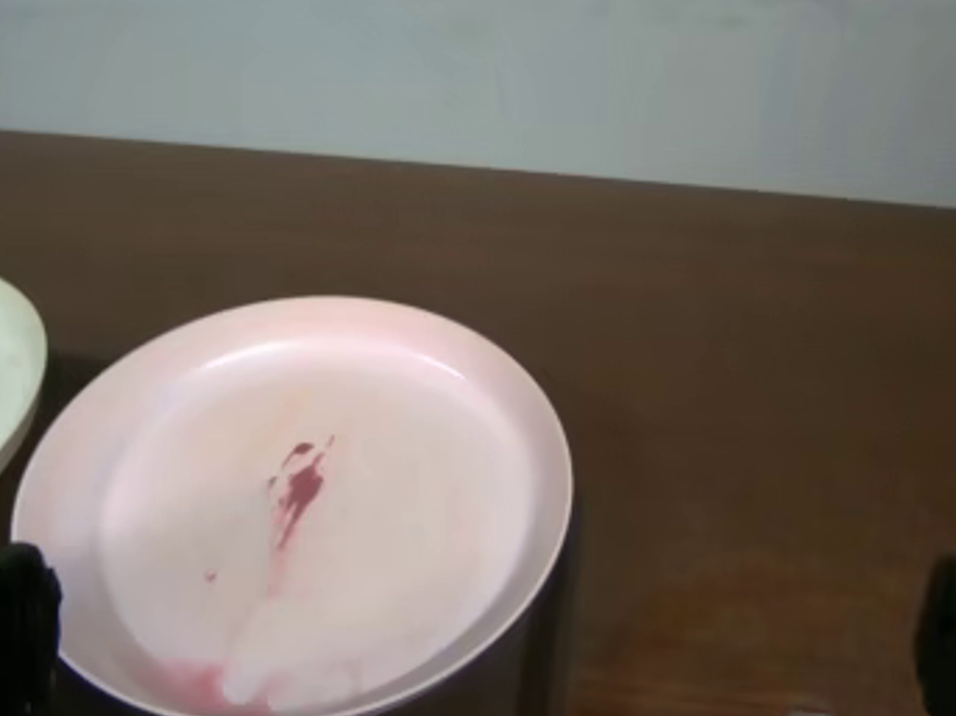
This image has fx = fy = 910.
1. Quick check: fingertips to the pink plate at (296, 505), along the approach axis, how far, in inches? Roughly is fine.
7
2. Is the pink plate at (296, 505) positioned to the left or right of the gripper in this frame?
left
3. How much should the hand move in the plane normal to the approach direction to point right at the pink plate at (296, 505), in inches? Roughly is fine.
left 3 / down 6
